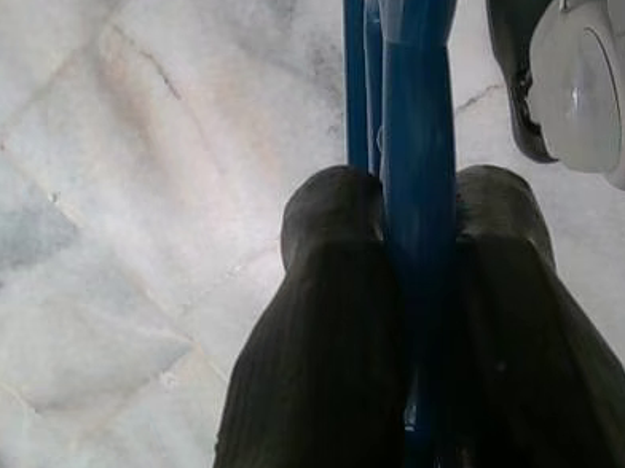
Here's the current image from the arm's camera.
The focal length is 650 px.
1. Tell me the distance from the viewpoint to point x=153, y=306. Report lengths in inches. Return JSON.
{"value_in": 28.7}
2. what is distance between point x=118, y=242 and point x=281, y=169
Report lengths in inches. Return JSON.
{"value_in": 7.9}
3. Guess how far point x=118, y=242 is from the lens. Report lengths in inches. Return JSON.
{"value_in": 27.8}
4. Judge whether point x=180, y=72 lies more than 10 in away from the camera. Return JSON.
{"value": true}
